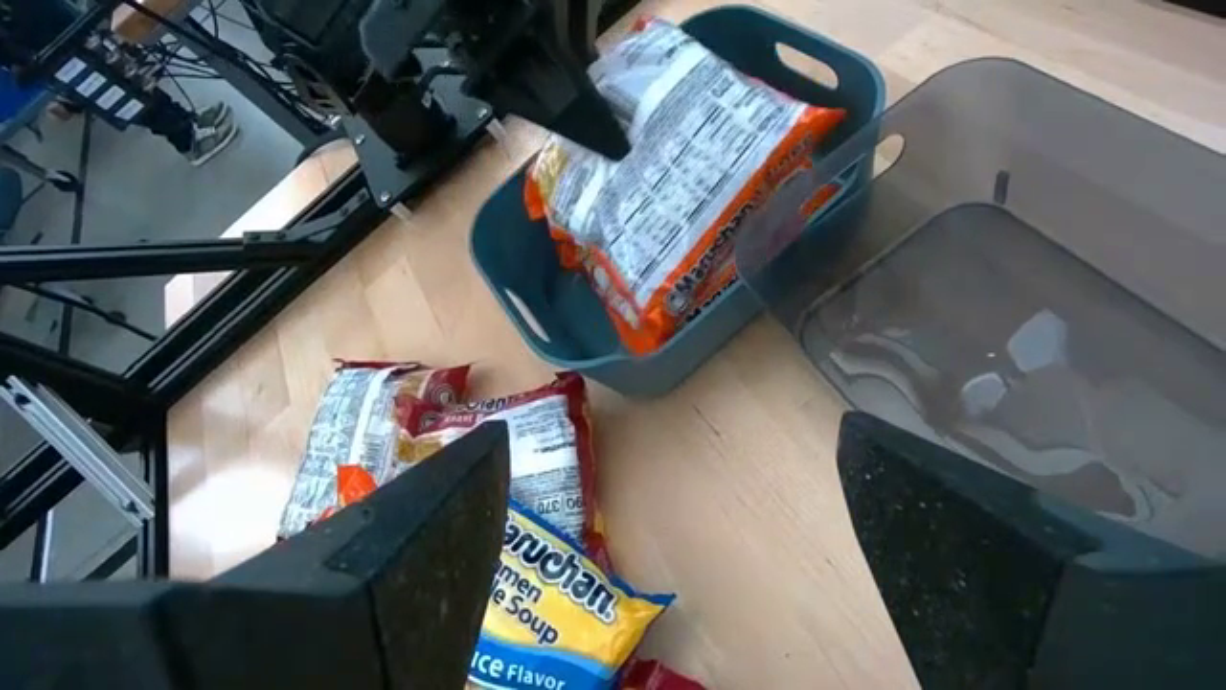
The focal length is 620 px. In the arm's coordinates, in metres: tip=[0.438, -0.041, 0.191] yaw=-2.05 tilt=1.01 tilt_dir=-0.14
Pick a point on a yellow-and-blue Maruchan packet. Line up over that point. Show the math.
Yellow-and-blue Maruchan packet: pixel (567, 616)
Going straight down, the gripper lands at: (860, 614)
Offset right in the picture ≈ -0.110 m
Offset up in the picture ≈ 0.000 m
Picture right, in the arm's axes = (cos(yaw), sin(yaw)) = (cos(-2.05), sin(-2.05)) = (-0.461, -0.887)
Picture up, in the arm's axes = (-sin(yaw), cos(yaw)) = (0.887, -0.461)
Move = offset right · picture right + offset up · picture up = -0.110 · (-0.461, -0.887) + 0.000 · (0.887, -0.461) = (0.051, 0.098) m
New position = tip + move = (0.438, -0.041) + (0.051, 0.098) = (0.489, 0.057) m
Distance to move = √(0.051² + 0.098²) = 0.110 m
Lined up before the move (within 0.02 m)? 0.110 ≥ 0.02, so no
